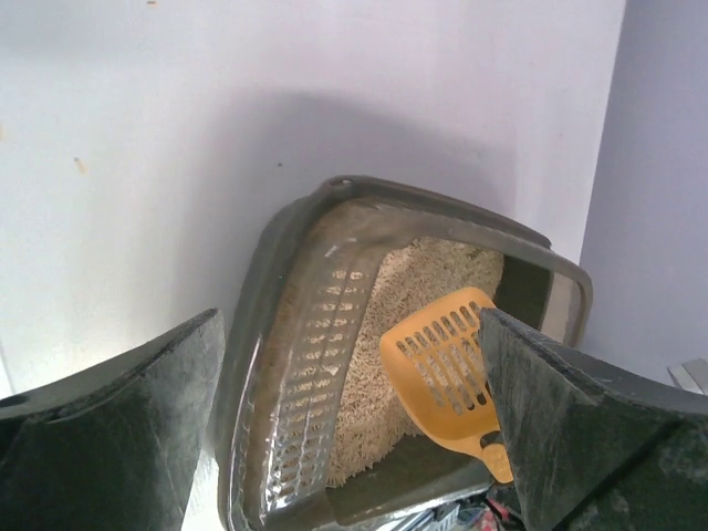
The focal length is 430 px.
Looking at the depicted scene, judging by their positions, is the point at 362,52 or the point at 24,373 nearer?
the point at 24,373

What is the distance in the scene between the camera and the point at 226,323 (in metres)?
0.29

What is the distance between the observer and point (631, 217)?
67.0 cm

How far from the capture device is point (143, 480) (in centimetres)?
9.2

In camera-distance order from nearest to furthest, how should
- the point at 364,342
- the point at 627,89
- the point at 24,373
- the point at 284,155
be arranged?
the point at 24,373 < the point at 284,155 < the point at 364,342 < the point at 627,89

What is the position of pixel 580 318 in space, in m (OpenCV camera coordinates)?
(0.221, 0.051, 0.425)

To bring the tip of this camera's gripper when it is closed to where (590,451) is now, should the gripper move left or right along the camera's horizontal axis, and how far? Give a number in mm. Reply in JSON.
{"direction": "right", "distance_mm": 46}

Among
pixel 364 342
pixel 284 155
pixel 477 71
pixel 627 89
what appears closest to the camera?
pixel 284 155

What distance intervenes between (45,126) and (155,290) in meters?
0.10

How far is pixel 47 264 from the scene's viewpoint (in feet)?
0.70

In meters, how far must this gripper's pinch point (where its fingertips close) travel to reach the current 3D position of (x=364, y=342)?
0.22

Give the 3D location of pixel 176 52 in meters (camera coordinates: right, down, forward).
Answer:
(-0.097, -0.114, 0.228)

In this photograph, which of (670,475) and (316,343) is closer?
(670,475)

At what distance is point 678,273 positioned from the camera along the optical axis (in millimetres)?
639

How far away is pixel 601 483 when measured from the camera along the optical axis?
7.7 cm

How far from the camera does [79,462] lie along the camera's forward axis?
0.07 metres

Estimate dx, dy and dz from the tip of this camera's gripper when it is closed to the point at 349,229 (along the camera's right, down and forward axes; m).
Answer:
(-0.002, -0.038, 0.082)

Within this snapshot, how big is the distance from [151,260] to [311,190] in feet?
0.38

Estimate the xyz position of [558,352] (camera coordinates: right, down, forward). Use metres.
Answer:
(0.048, 0.020, 0.102)

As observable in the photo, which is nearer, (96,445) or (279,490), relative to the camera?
(96,445)

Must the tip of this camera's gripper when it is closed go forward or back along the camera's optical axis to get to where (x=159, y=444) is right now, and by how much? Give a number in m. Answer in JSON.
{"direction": "back", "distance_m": 0.049}

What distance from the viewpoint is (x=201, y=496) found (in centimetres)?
31.3

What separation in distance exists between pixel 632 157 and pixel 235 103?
634mm

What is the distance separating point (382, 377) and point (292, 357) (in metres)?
0.17

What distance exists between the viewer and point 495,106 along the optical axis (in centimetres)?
42.1

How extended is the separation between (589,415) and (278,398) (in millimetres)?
189

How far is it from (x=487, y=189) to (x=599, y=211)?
0.37 metres
